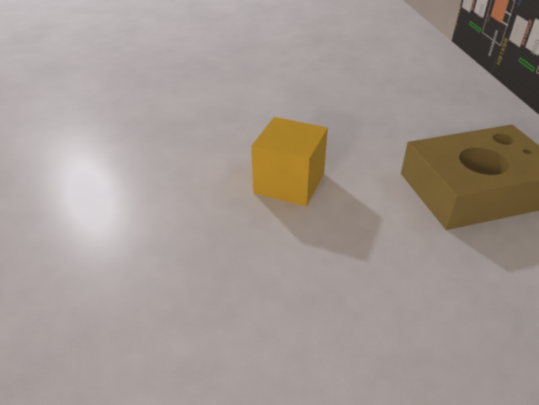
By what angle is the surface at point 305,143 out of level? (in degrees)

0

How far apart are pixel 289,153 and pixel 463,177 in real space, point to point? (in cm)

11.3

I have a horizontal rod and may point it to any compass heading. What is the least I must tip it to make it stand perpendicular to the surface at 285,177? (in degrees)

0

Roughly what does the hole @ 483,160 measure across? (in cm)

3.2

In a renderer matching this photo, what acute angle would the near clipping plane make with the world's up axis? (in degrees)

41

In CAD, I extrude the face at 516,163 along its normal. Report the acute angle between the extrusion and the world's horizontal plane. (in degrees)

90

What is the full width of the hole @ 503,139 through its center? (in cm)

1.4

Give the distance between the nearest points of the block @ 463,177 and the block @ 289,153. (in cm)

5.7

